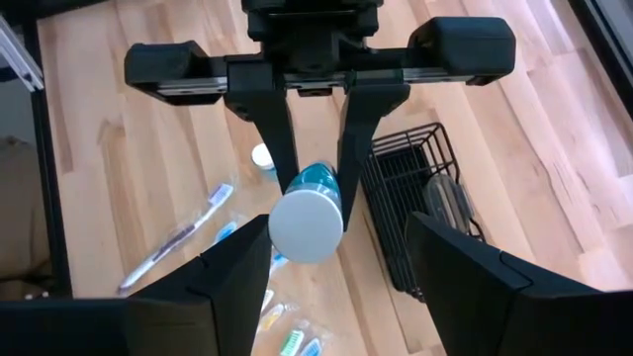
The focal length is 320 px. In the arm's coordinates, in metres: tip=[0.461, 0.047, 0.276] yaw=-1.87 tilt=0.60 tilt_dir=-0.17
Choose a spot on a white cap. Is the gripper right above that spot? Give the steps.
White cap: pixel (307, 219)
Going straight down, the gripper lands at: (345, 230)
Offset right in the image ≈ -0.011 m
Offset up in the image ≈ 0.002 m
Image right, in the arm's axes = (cos(yaw), sin(yaw)) = (cos(-1.87), sin(-1.87)) = (-0.295, -0.956)
Image up, in the arm's axes = (-sin(yaw), cos(yaw)) = (0.956, -0.295)
Move = offset right × image right + offset up × image up = -0.011 × (-0.295, -0.956) + 0.002 × (0.956, -0.295) = (0.005, 0.010) m
Target = tip + move = (0.461, 0.047) + (0.005, 0.010) = (0.466, 0.057) m
Distance to move = √(0.005² + 0.010²) = 0.011 m
Lined up (within 0.02 m)? 0.011 < 0.02, so yes
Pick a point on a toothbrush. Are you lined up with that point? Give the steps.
Toothbrush: pixel (219, 197)
Going straight down, the gripper lands at: (345, 230)
Offset right in the image ≈ -0.151 m
Offset up in the image ≈ 0.057 m
Image right, in the arm's axes = (cos(yaw), sin(yaw)) = (cos(-1.87), sin(-1.87)) = (-0.295, -0.956)
Image up, in the arm's axes = (-sin(yaw), cos(yaw)) = (0.956, -0.295)
Move = offset right × image right + offset up × image up = -0.151 × (-0.295, -0.956) + 0.057 × (0.956, -0.295) = (0.099, 0.128) m
Target = tip + move = (0.461, 0.047) + (0.099, 0.128) = (0.560, 0.175) m
Distance to move = √(0.099² + 0.128²) = 0.162 m
Lined up (within 0.02 m)? 0.162 ≥ 0.02, so no
